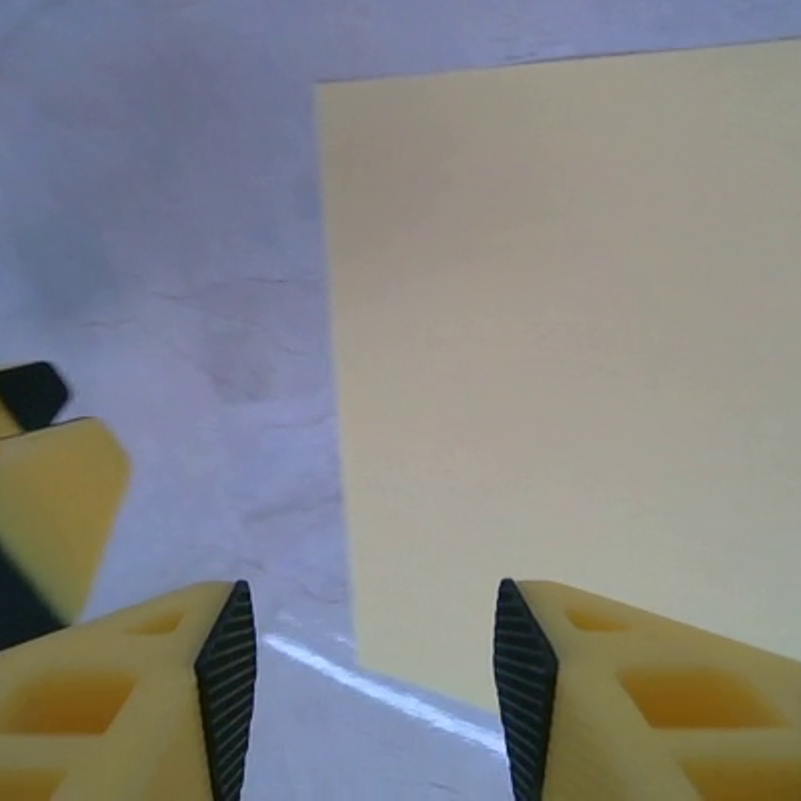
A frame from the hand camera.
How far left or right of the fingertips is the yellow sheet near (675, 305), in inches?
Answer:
right: 2.9
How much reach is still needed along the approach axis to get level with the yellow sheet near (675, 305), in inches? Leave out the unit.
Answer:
4.2
